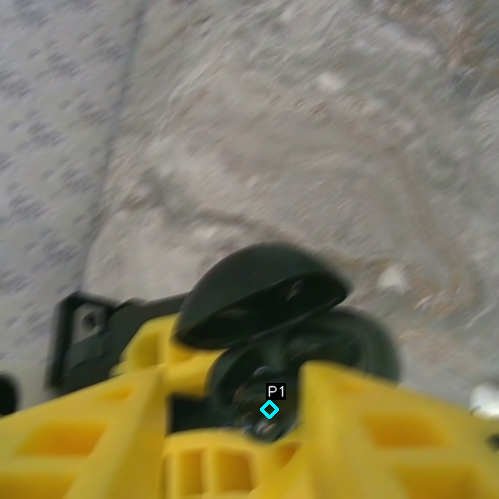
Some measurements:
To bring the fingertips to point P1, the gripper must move 8 mm right, 8 mm down and 2 mm forward.
